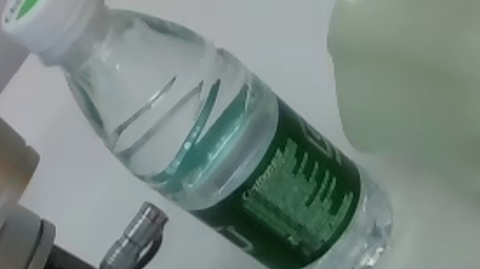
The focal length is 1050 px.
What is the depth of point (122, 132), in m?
0.385
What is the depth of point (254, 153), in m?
0.396
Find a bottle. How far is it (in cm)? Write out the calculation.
Pixel: (178, 110)
Endpoints: (153, 188), (240, 62)
Apparent size = √((240 - 153)² + (188 - 62)²) = 153 px
Physical size ≈ 5.8 cm
Depth = focal length · physical size / apparent size = 1050 · 5.8 / 153 = 39.8 cm
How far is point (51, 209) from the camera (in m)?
0.673
